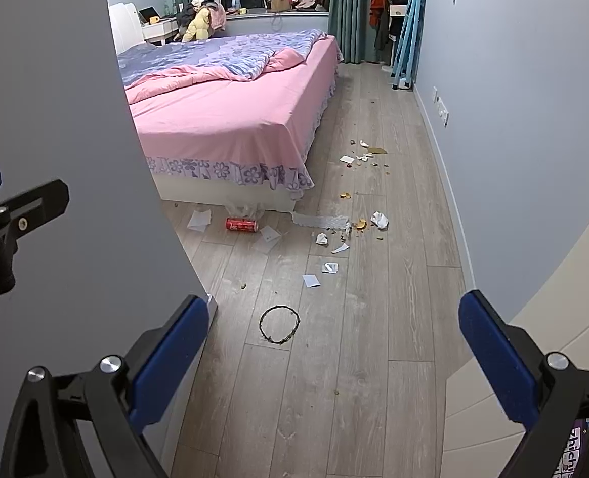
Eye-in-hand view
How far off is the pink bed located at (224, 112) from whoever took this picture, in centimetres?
roughly 120.6 centimetres
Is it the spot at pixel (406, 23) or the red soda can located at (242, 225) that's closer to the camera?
the red soda can located at (242, 225)
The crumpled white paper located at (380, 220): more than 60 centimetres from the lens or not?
yep
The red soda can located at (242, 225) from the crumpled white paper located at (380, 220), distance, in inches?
roughly 24.5 inches
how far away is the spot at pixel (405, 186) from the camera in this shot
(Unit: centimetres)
roughly 151.8 centimetres
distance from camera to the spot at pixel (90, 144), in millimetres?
roughly 460 millimetres
